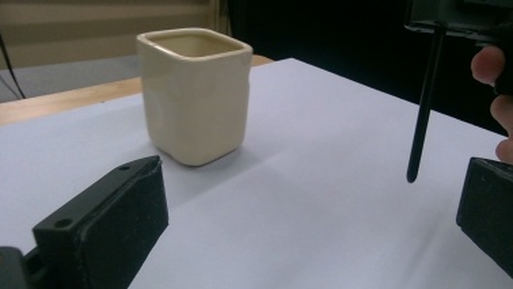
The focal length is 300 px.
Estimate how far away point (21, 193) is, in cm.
23.3
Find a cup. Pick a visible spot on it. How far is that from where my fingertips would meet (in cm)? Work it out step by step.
Where the fingertips would meet: at (307, 168), depth ≈ 11.2 cm
Cup: at (193, 60), depth ≈ 22.3 cm
Ahead = object depth − fingertip depth = 22.3 − 11.2 = 11.1 cm
Right of the fingertips ≈ -7.6 cm
Down from the fingertips ≈ -8.0 cm
Distance = √(ahead² + right² + down²) = √(11.1² + (-7.6)² + (-8.0)²) = 15.7 cm
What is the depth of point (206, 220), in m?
0.238
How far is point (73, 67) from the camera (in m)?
1.399
